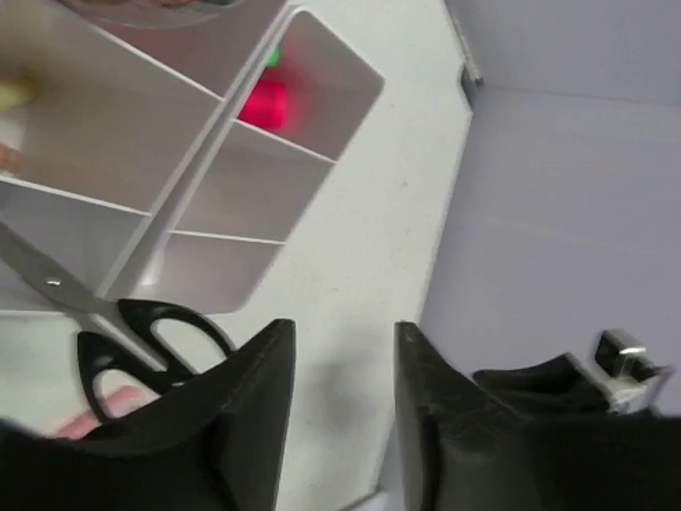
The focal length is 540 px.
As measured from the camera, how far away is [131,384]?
35.9 cm

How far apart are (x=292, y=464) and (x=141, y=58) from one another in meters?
0.508

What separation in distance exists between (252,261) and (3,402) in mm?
148

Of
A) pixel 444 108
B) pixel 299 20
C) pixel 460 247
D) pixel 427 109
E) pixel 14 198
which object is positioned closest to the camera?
pixel 299 20

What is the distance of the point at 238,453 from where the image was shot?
0.090 m

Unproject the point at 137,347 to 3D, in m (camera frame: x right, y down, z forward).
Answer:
(-0.083, 0.038, 0.225)

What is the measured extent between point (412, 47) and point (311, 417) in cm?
45.0

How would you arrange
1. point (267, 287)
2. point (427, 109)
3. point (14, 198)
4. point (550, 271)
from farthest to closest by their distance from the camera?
point (550, 271)
point (427, 109)
point (267, 287)
point (14, 198)

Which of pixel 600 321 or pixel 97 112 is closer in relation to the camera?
pixel 97 112

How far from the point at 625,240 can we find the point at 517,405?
1.580ft

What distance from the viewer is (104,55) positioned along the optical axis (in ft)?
0.608

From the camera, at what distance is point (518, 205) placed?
934 millimetres

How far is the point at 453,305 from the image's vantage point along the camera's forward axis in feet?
3.098

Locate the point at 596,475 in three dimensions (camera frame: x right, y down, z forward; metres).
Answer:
(0.016, 0.013, 0.032)

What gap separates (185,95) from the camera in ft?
0.699

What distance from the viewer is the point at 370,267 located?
2.227 feet

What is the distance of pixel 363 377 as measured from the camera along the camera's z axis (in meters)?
0.733

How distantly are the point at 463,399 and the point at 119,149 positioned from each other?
7.64 inches

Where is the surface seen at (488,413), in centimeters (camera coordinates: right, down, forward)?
(2.2, 2.4, 8.0)

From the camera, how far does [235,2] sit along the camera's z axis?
0.146 meters

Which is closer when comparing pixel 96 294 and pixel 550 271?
pixel 96 294

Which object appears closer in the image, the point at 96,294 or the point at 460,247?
the point at 96,294

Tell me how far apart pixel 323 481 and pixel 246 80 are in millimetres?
592
